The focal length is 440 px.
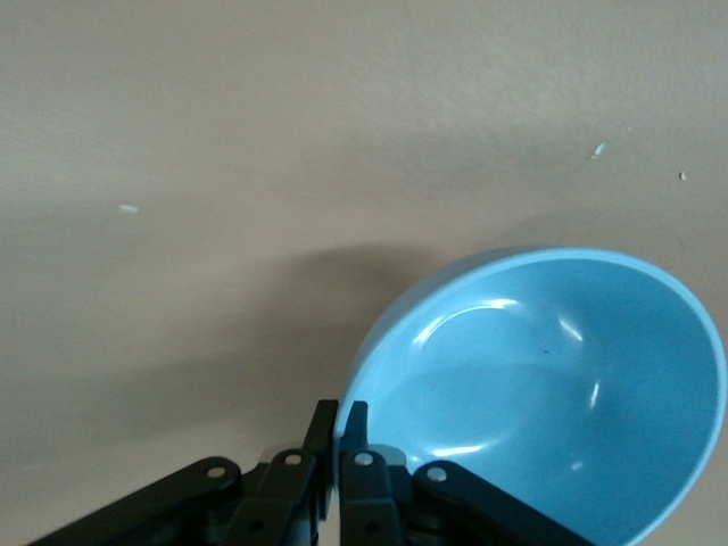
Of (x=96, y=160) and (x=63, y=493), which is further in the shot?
(x=63, y=493)

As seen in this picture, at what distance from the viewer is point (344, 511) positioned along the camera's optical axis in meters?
0.092

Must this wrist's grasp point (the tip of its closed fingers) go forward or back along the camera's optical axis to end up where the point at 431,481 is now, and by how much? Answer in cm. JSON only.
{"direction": "back", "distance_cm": 5.6}

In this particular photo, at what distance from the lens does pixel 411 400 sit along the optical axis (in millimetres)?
196

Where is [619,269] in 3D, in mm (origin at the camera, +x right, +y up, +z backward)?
(91, 3, -158)

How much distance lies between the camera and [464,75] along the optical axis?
8.11 inches

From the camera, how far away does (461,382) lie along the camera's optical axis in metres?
0.199

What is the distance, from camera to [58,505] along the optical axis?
0.219m

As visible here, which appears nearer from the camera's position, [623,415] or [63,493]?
[623,415]

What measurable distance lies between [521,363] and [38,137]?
22.6 cm

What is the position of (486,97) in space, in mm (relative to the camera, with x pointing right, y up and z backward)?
(57, 87, -211)

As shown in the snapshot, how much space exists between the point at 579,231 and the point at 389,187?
0.108 m

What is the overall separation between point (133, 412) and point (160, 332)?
44 millimetres

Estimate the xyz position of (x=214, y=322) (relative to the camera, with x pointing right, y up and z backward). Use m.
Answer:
(-0.074, -0.021, -0.212)

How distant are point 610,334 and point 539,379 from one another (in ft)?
0.118

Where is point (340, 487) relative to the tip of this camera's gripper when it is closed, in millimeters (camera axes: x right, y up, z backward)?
(4, 10, 54)

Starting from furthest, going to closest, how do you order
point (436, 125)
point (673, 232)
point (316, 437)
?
point (673, 232), point (436, 125), point (316, 437)

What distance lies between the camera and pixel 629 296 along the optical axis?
167 mm

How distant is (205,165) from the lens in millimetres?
194

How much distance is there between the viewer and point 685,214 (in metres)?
0.247

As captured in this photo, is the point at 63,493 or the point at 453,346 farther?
the point at 63,493

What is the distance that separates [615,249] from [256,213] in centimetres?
19.5

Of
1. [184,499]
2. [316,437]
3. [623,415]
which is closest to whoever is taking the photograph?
[184,499]

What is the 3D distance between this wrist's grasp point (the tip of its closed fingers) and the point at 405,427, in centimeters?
4.1

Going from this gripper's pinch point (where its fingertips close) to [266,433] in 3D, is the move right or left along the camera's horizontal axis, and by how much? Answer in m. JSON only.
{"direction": "left", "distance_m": 0.043}

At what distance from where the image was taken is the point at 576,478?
0.187 metres

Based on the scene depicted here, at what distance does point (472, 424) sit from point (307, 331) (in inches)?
3.57
